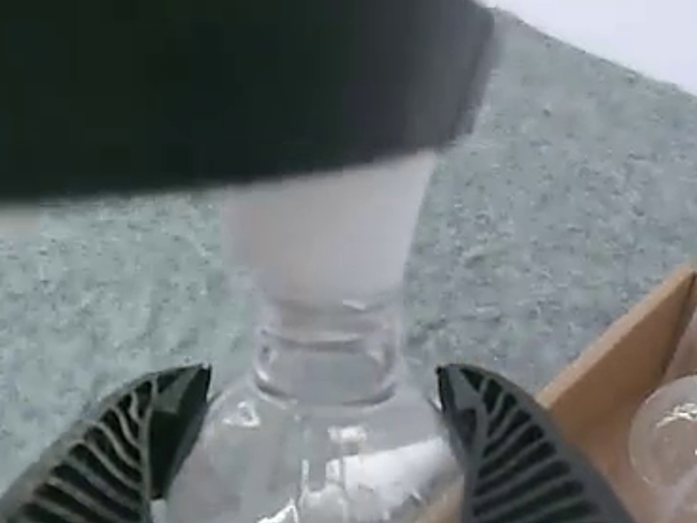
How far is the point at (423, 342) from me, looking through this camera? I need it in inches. approx. 13.3 in
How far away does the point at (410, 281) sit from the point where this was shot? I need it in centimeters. approx. 36.0 cm
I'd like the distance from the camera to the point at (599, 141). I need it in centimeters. approx. 44.3 cm
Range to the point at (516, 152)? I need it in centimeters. approx. 43.1 cm
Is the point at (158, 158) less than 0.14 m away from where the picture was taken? yep
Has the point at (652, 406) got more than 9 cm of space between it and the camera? yep
